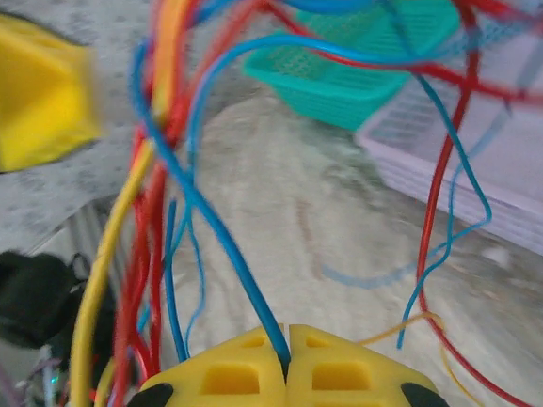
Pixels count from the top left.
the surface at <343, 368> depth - 0.07 m
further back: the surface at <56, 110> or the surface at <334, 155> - The surface at <334, 155>
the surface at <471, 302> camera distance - 0.30 m
